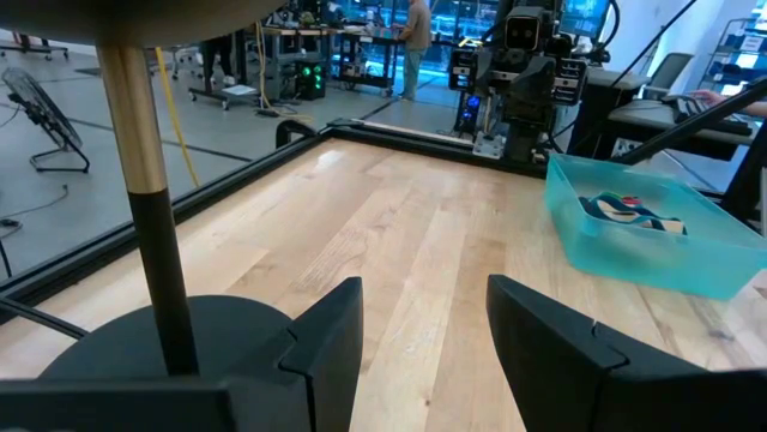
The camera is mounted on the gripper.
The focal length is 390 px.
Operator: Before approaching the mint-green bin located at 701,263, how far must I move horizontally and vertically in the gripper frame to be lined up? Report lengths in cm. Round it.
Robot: 31 cm right and 12 cm down
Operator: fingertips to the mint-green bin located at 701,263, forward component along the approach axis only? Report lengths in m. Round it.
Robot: 0.25 m
